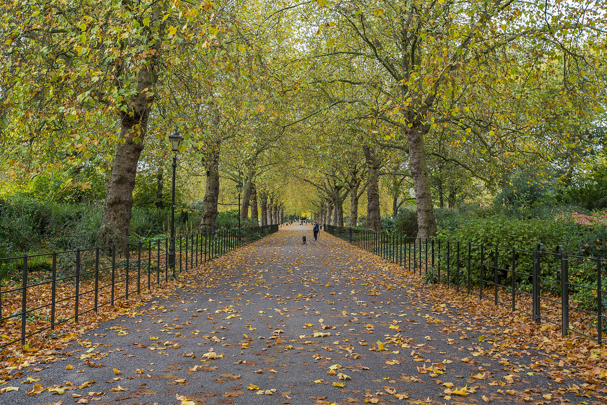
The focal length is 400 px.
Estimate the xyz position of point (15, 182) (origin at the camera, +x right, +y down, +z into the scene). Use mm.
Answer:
(-13331, -923, 18734)

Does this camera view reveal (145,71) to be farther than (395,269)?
No

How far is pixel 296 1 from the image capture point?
452 inches

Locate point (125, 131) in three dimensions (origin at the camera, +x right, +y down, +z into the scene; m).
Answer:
(-4.53, -1.81, 10.31)

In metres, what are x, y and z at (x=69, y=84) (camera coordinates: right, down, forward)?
(-4.94, -2.49, 8.53)

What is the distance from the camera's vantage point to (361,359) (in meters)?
4.75

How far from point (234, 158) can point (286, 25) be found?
8.44 metres

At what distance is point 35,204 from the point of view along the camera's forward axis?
1379cm

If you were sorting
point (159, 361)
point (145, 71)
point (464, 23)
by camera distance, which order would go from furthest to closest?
point (464, 23) > point (145, 71) > point (159, 361)

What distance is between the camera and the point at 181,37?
877 cm

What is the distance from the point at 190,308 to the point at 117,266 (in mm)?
1752

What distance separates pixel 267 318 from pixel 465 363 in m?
3.28

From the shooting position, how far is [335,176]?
28.9m

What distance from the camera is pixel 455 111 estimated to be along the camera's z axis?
7832mm

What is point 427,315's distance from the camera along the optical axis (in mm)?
6949

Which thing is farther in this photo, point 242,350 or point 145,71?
point 145,71

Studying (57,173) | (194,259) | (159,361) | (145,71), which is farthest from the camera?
(194,259)

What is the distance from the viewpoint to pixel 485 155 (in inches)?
678

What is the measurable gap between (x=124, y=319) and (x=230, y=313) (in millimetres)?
1719

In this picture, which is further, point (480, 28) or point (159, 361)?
point (480, 28)

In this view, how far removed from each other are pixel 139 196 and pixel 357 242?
50.6ft

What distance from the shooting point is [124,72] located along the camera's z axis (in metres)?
7.61

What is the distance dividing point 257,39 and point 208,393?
439 inches
